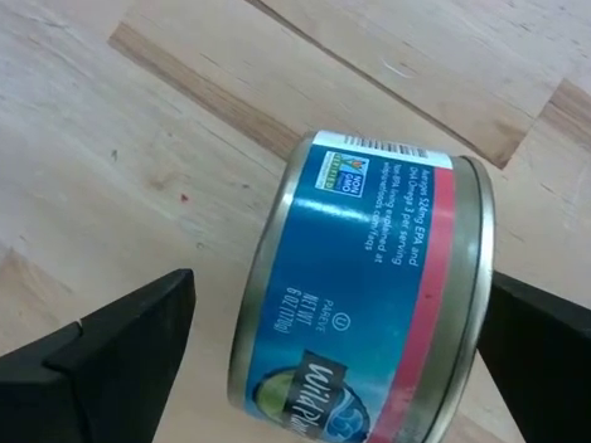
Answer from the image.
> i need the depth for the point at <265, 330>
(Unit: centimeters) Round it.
Roughly 8cm.
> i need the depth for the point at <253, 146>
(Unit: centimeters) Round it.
Roughly 16cm.
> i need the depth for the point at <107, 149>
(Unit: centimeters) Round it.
Roughly 16cm.
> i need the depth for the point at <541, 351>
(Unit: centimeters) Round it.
Roughly 8cm.
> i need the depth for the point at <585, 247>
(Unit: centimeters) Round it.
Roughly 16cm.
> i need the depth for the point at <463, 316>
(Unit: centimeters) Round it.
Roughly 8cm.
